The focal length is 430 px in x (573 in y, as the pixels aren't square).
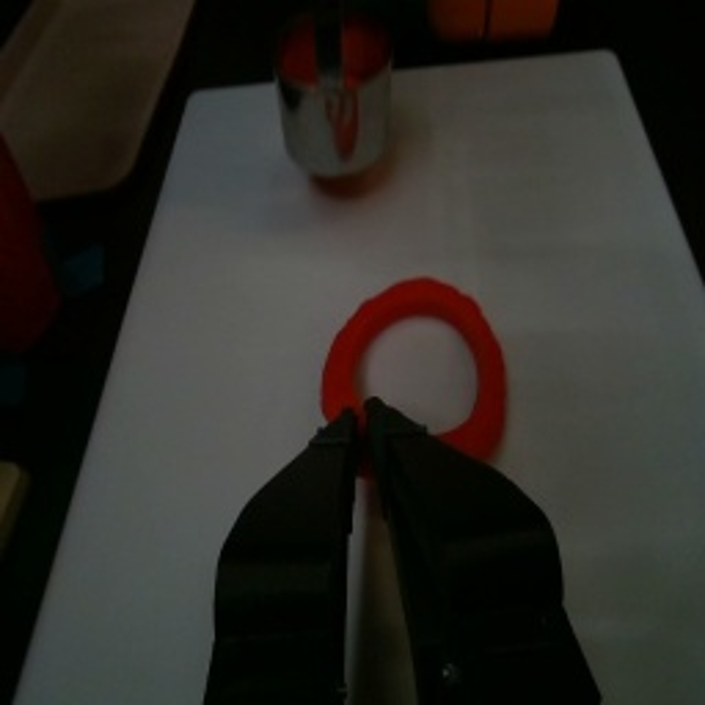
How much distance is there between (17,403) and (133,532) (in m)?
0.086

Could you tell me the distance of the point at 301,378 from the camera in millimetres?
181

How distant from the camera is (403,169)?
22.8 cm

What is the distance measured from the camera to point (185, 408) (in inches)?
7.12

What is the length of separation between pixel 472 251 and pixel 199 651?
0.535ft

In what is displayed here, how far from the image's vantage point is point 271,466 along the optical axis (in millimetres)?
166

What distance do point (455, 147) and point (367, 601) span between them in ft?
0.586

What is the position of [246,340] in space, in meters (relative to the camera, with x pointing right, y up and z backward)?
(-0.049, 0.006, -0.193)

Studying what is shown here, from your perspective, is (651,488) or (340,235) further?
(340,235)

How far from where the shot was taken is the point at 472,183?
0.219 meters

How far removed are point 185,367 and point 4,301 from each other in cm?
8.8

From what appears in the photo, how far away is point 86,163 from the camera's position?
0.859 ft

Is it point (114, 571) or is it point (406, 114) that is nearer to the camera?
point (114, 571)

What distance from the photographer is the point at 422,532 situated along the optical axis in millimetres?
84

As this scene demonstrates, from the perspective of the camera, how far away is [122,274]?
0.221 metres

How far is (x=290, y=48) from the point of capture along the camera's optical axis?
0.198 m

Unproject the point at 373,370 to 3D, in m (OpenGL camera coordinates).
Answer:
(0.007, -0.004, -0.173)

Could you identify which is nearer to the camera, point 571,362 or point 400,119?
point 571,362

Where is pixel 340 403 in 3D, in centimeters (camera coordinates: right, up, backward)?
(-0.5, -1.2, -15.6)

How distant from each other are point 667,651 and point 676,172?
0.172 metres

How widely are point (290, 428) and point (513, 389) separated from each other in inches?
3.48
